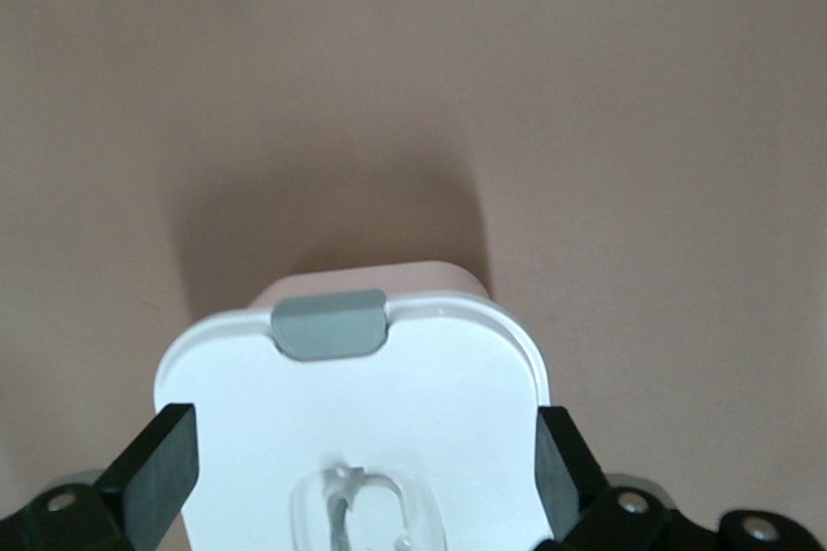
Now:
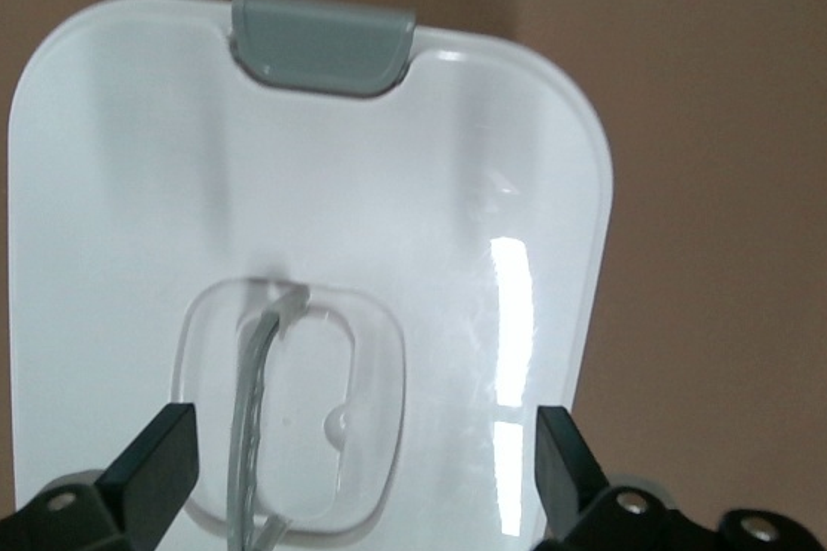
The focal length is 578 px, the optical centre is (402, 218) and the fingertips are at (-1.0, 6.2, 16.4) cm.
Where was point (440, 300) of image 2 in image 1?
[447, 459]
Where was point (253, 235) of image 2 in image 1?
[318, 445]
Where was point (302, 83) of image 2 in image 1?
[325, 356]
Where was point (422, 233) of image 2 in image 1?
[424, 423]
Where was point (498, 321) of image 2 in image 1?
[488, 465]
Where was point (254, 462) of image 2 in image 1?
out of view
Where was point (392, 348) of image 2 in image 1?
[425, 492]
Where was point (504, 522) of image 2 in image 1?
out of view
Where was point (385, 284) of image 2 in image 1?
[409, 456]
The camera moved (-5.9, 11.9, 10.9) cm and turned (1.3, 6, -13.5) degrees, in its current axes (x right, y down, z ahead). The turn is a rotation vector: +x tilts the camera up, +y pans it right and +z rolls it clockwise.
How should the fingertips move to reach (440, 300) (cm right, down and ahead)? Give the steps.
In image 1: (447, 459)
Lens distortion: small
With the camera's turn undone = (447, 459) rotated by (-1.3, -6, 13.5) degrees = (327, 472)
Disparity in y = 472 − 300 = 172 px
Pixels from centre = 472 − 218 = 254 px
Depth = (focal length × move down − pixels from centre × move ahead) ÷ disparity = (578 × 11.9 − 254 × 10.9) ÷ 172 = (6878.2 − 2768.6) ÷ 172 = 4109.6 ÷ 172 = 23.9 cm
Right of the camera = (x − centre x) × depth ÷ focal length = (440 − 402) × 23.9 ÷ 578 = 1.6 cm
Down from the camera = (y − centre y) × depth ÷ focal length = (300 − 218) × 23.9 ÷ 578 = 3.4 cm
From the fingertips = (right, down, depth) − fingertips = (1.6, 3.4, 23.9) − (-1.0, 6.2, 16.4) = (2.6, -2.8, 7.5) cm
Between the fingers? no
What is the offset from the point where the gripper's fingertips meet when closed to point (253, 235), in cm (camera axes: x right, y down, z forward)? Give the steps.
In image 1: (318, 445)
Lens distortion: small
With the camera's turn undone = (318, 445) rotated by (-1.3, -6, 13.5) degrees = (200, 432)
Disparity in y = 432 − 235 = 197 px
Pixels from centre = 432 − 218 = 214 px
Depth = (focal length × move down − pixels from centre × move ahead) ÷ disparity = (578 × 11.9 − 214 × 10.9) ÷ 197 = (6878.2 − 2332.6) ÷ 197 = 4545.6 ÷ 197 = 23.1 cm
Right of the camera = (x − centre x) × depth ÷ focal length = (253 − 402) × 23.1 ÷ 578 = -6.0 cm
Down from the camera = (y − centre y) × depth ÷ focal length = (235 − 218) × 23.1 ÷ 578 = 0.7 cm
From the fingertips = (right, down, depth) − fingertips = (-6.0, 0.7, 23.1) − (-1.0, 6.2, 16.4) = (-5.0, -5.5, 6.7) cm
Between the fingers? no
